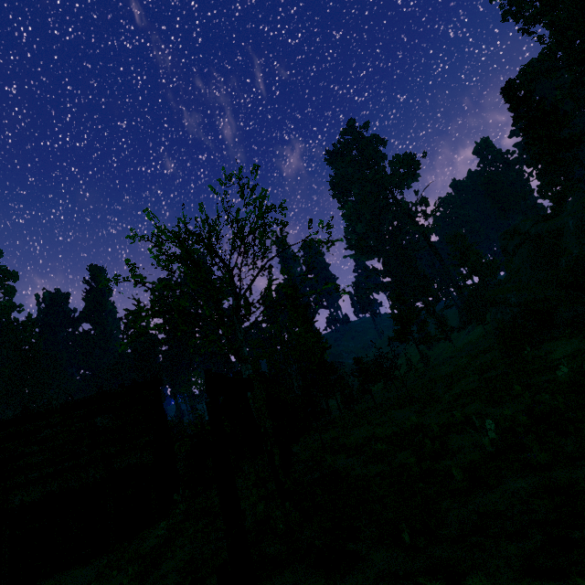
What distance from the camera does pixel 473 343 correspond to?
121ft

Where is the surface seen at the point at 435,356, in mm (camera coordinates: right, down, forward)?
(28595, 12699, 58469)

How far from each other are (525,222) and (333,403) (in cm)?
4933

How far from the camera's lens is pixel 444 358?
3769cm

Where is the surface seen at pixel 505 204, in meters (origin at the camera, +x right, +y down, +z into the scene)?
(51.68, -21.45, 71.12)

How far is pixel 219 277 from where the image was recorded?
810 inches

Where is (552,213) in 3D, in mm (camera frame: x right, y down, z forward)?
(28978, -8810, 32594)

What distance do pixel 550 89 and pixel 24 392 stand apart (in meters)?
141

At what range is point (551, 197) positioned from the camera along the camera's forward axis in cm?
4206

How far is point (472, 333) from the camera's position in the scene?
157 feet

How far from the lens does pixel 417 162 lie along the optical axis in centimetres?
6538

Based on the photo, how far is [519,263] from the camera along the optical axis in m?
31.0

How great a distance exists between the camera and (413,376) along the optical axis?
54.4 meters

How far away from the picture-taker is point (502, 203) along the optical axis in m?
71.4
